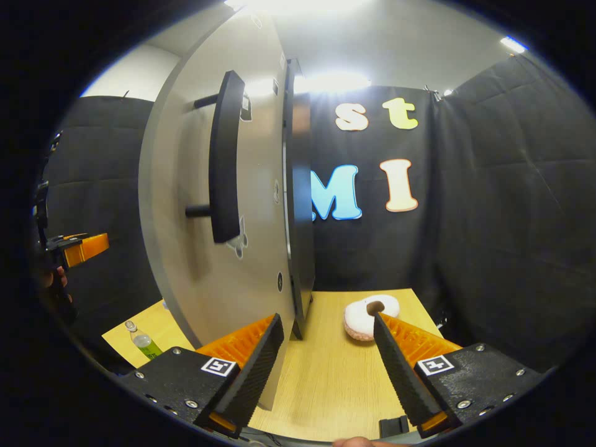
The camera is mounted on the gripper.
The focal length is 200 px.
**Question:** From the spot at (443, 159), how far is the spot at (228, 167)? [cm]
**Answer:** 100.7 cm

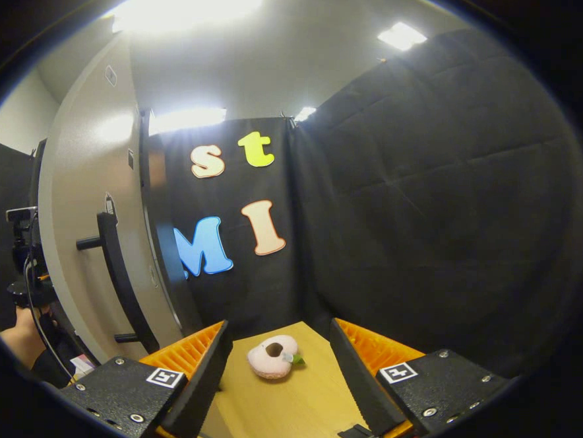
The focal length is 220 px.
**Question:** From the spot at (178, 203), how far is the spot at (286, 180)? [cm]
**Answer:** 58.3 cm

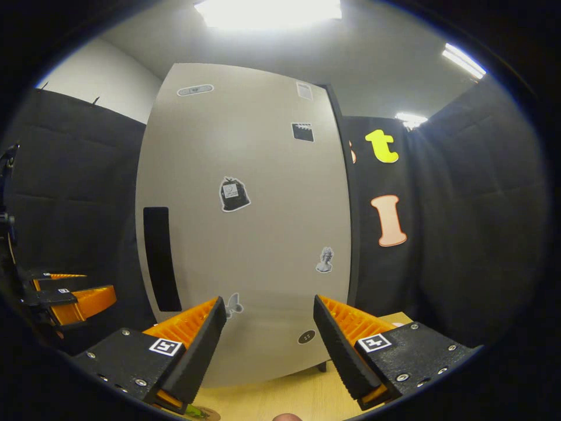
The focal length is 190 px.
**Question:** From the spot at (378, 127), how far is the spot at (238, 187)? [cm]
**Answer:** 121.9 cm

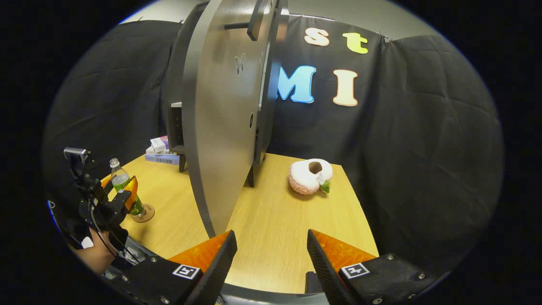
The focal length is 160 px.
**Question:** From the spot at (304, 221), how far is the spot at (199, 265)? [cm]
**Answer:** 42.9 cm

